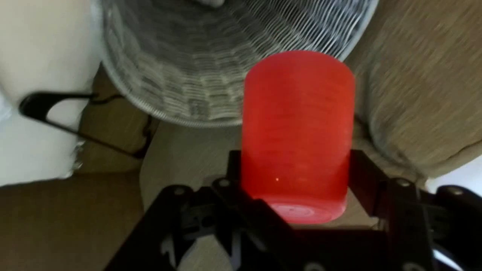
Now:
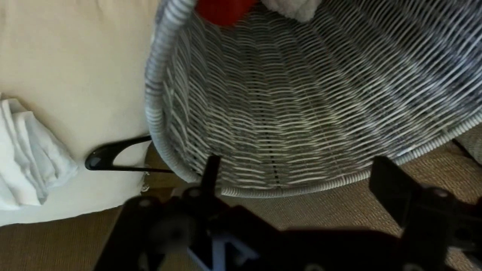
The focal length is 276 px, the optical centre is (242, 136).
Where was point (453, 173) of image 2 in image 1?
hidden
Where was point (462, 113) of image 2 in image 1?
hidden
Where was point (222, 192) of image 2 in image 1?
[152, 113]
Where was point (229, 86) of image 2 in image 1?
[159, 44]
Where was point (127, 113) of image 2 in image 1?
[64, 65]
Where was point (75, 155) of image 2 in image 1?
[9, 97]
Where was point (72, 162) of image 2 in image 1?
[6, 102]
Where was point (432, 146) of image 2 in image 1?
hidden
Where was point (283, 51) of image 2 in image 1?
[206, 29]
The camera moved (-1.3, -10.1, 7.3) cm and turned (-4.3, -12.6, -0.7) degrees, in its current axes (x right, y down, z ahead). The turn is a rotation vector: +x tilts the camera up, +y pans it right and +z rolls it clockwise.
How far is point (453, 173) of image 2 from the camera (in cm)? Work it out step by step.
Match in image 1: hidden, so can't triangulate
Estimated depth ≈ 31.5 cm
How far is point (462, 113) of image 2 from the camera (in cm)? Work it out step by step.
Match in image 1: hidden, so can't triangulate
Estimated depth ≈ 25.4 cm
